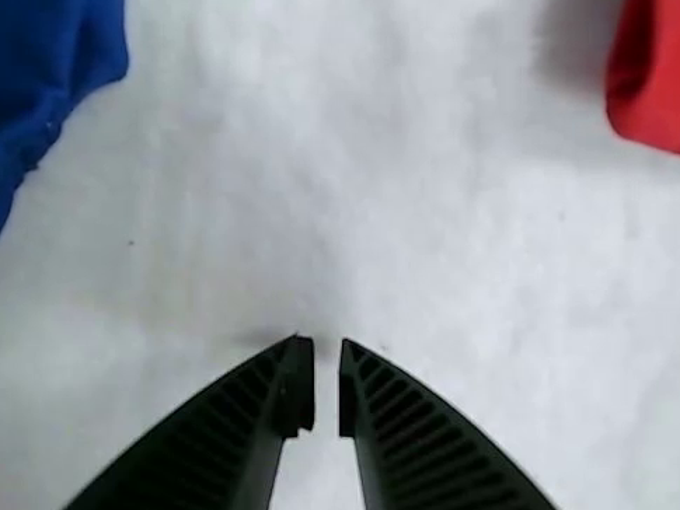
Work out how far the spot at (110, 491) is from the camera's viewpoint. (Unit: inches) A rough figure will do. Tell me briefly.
3in or so.
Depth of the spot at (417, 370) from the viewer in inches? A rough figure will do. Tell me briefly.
About 5in.
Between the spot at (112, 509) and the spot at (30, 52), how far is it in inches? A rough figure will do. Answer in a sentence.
That's roughly 3in.
